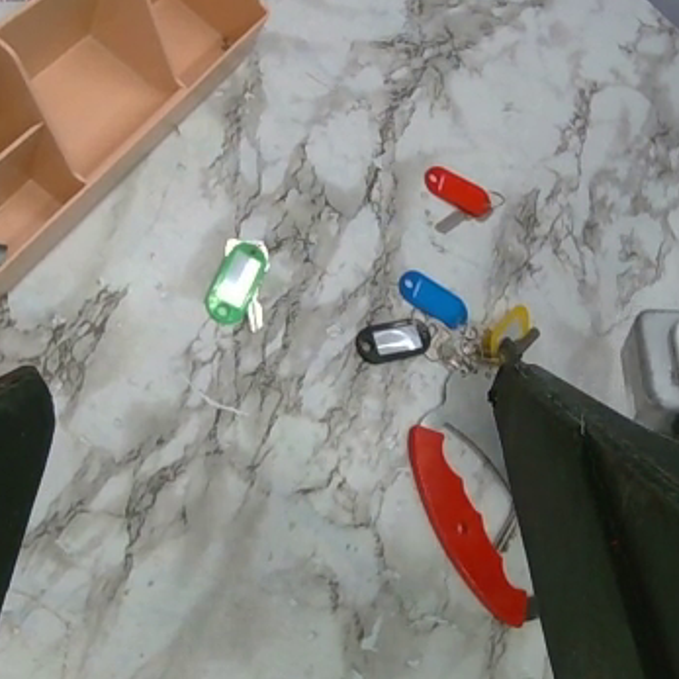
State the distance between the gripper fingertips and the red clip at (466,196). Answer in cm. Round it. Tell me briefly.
Close to 38 cm.

